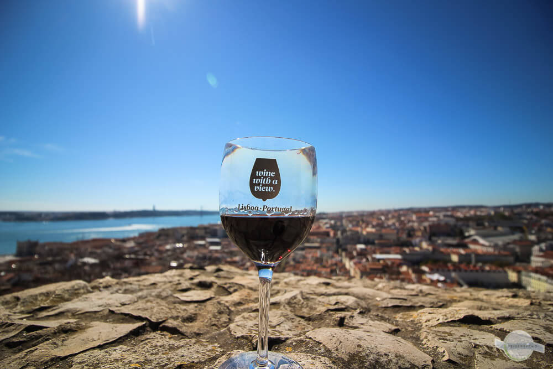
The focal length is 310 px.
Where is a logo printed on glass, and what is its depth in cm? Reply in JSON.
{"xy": [265, 178], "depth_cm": 25.2}
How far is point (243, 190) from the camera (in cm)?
25.5
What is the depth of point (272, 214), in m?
0.257
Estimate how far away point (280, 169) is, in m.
0.256
